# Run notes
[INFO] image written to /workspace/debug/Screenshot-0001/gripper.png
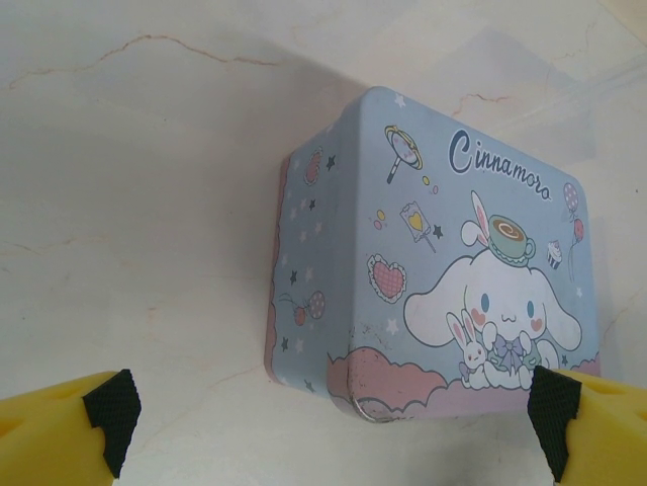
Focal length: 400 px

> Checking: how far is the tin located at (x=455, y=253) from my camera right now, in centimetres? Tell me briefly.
16.8 cm, roughly.
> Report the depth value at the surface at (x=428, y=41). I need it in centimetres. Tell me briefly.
Looks like 30.4 cm.
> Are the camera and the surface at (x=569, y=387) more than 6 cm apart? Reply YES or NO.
YES
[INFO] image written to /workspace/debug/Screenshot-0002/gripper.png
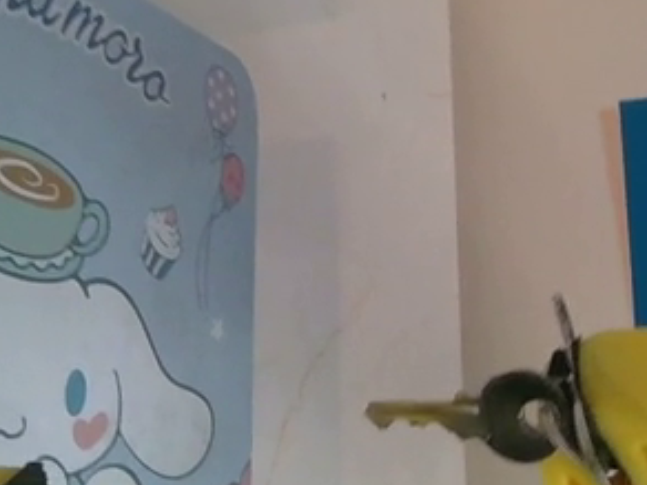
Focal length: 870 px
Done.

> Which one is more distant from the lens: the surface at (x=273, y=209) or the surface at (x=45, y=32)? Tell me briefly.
The surface at (x=273, y=209) sits farther back.
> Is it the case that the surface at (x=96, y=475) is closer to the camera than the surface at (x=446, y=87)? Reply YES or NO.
YES
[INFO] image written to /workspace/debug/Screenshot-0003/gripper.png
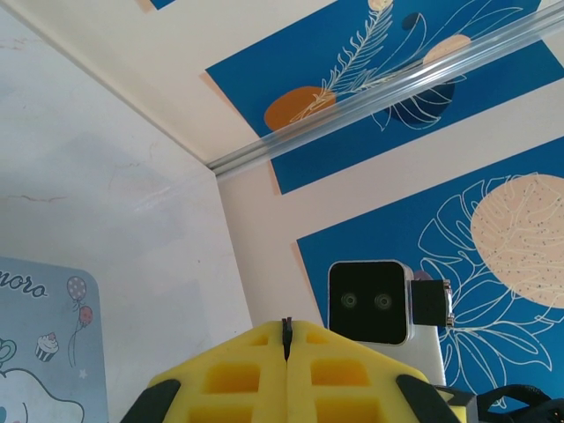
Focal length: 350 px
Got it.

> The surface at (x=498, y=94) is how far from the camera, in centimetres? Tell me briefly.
Its depth is about 70.1 cm.
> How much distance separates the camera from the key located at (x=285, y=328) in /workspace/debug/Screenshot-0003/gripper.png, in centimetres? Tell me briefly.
That's 8.5 cm.
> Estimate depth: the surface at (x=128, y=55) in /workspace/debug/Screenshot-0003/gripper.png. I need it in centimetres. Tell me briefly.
Depth: 50.2 cm.
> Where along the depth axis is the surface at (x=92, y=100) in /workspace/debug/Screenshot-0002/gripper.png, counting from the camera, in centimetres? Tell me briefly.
About 17.0 cm.
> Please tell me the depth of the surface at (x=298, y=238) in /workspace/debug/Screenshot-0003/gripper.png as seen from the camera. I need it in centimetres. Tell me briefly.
Roughly 74.8 cm from the viewpoint.
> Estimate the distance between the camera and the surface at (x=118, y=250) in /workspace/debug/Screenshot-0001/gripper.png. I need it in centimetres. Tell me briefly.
About 16.9 cm.
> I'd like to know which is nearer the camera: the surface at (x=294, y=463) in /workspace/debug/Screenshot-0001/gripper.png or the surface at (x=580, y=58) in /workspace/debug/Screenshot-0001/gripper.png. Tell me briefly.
Pretty sure it's the surface at (x=294, y=463) in /workspace/debug/Screenshot-0001/gripper.png.
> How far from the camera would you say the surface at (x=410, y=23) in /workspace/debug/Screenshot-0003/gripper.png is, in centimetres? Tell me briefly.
About 62.2 cm.
